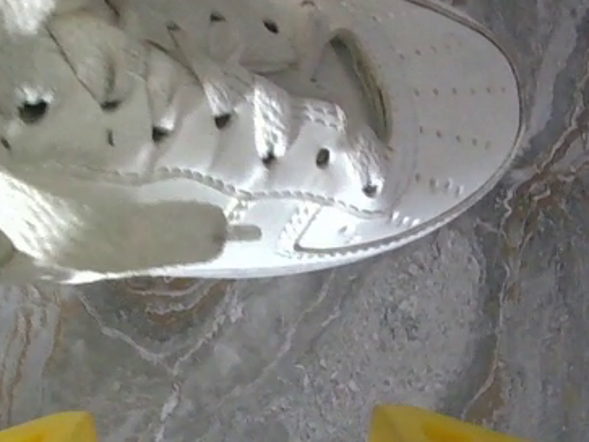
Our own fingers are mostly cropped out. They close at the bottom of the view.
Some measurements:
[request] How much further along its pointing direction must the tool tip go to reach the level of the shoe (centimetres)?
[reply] 1.8 cm
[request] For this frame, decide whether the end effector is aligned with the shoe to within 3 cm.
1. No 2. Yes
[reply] 1.
